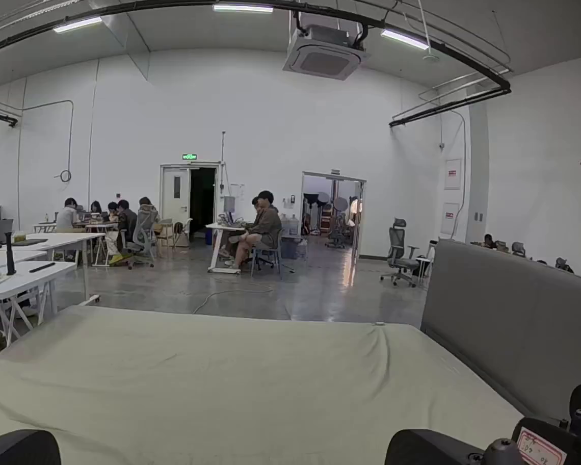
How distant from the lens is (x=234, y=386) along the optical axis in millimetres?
799

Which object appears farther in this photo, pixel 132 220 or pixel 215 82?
pixel 215 82

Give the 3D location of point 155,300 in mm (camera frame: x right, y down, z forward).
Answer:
(-1501, 736, 2936)

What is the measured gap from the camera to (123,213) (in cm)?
423.7

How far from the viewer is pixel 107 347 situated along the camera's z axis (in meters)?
0.88

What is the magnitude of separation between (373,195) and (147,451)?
7.92 metres

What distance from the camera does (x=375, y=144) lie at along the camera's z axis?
770.2 centimetres

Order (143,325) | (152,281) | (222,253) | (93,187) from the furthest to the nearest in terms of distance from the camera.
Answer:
(93,187), (222,253), (152,281), (143,325)

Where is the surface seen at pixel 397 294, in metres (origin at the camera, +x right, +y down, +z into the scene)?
(1.777, 0.931, 4.554)

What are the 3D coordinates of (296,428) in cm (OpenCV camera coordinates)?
(4.1, 50.3, 64.6)

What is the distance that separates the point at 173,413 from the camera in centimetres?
61.3

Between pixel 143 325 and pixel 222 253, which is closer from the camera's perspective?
pixel 143 325

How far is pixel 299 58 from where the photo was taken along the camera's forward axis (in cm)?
385.9

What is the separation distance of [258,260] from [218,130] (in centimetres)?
376.0

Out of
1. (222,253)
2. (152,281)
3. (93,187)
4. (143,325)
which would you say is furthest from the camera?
(93,187)

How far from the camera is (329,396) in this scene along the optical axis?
80.8cm

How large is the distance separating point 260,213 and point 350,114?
467.0 centimetres

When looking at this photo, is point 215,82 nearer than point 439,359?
No

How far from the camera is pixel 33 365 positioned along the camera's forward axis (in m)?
0.63

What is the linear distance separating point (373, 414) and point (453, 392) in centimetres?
38.5

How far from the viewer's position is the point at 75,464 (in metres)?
0.35

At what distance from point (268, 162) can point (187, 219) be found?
2.48m

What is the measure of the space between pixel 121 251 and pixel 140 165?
3.17 metres
